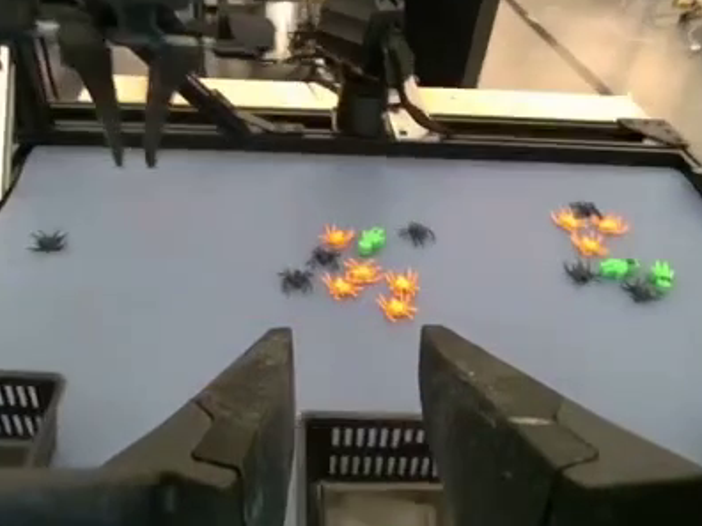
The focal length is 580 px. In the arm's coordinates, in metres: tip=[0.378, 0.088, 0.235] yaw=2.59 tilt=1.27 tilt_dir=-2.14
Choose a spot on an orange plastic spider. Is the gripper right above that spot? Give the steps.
Orange plastic spider: pixel (397, 307)
Going straight down, the gripper lands: below the picture
Gap right in the picture ~ 0.074 m
Gap up in the picture ~ 0.261 m
Picture right, in the arm's axes = (cos(yaw), sin(yaw)) = (cos(2.59), sin(2.59)) = (-0.852, 0.524)
Picture up, in the arm's axes = (-sin(yaw), cos(yaw)) = (-0.524, -0.852)
Move = gap right * picture right + gap up * picture up = 0.074 * (-0.852, 0.524) + 0.261 * (-0.524, -0.852) = (-0.200, -0.184) m
New position = tip + move = (0.378, 0.088) + (-0.200, -0.184) = (0.178, -0.096) m
Distance to move = sqrt((-0.200)**2 + (-0.184)**2) = 0.272 m
Lined up (within 0.02 m)? 0.272 >= 0.02, so no
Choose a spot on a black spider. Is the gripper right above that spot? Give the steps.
Black spider: pixel (417, 232)
Going straight down, the gripper lands: below the picture
Gap right in the picture ~ 0.105 m
Gap up in the picture ~ 0.356 m
Picture right, in the arm's axes = (cos(yaw), sin(yaw)) = (cos(2.59), sin(2.59)) = (-0.852, 0.524)
Picture up, in the arm's axes = (-sin(yaw), cos(yaw)) = (-0.524, -0.852)
Move = gap right * picture right + gap up * picture up = 0.105 * (-0.852, 0.524) + 0.356 * (-0.524, -0.852) = (-0.276, -0.248) m
New position = tip + move = (0.378, 0.088) + (-0.276, -0.248) = (0.102, -0.160) m
Distance to move = sqrt((-0.276)**2 + (-0.248)**2) = 0.371 m
Lined up (within 0.02 m)? 0.371 >= 0.02, so no
